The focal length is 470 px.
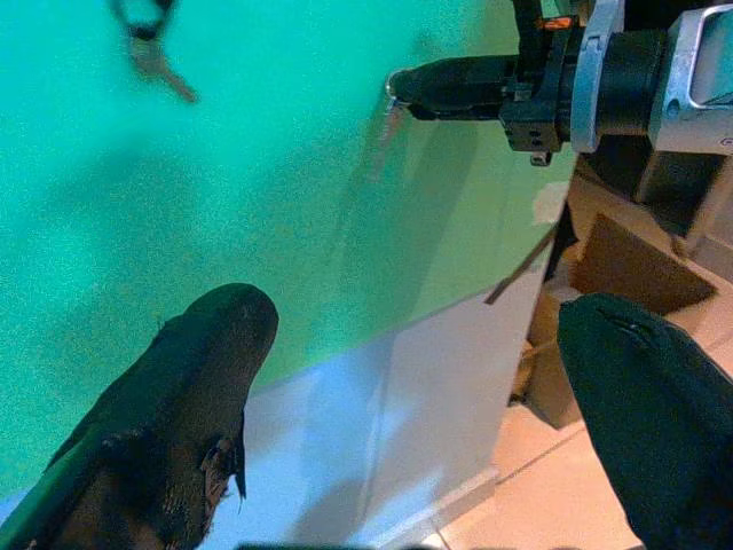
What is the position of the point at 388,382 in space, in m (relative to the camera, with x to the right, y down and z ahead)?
(0.019, 0.114, 0.493)

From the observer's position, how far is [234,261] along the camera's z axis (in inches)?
11.68

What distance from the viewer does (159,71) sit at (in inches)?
8.22

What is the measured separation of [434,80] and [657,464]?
0.231 metres

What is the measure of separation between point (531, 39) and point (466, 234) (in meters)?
0.205

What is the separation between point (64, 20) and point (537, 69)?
0.206 m

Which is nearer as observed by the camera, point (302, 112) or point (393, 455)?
point (302, 112)

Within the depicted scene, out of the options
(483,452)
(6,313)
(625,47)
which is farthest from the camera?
(483,452)

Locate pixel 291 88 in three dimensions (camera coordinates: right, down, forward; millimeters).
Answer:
(-43, -101, 252)

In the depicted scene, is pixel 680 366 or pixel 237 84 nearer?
pixel 680 366

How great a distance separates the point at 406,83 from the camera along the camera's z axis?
0.270 meters

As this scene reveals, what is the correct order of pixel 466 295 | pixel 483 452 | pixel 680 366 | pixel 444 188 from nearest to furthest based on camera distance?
pixel 680 366, pixel 444 188, pixel 466 295, pixel 483 452

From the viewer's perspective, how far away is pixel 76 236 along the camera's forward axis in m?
0.237

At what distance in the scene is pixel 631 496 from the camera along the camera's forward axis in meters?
0.074

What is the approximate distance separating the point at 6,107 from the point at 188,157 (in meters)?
0.076

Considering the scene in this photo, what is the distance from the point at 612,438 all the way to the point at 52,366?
299mm

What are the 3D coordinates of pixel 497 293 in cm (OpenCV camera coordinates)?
(13.6, 2.1, 49.9)

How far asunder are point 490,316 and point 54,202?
0.423 m

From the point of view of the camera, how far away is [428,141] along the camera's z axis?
32.2 cm

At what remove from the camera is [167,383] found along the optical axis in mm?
65

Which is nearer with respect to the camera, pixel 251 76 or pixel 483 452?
pixel 251 76

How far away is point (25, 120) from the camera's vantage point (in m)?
0.199

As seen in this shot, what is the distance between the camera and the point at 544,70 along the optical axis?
0.221 meters
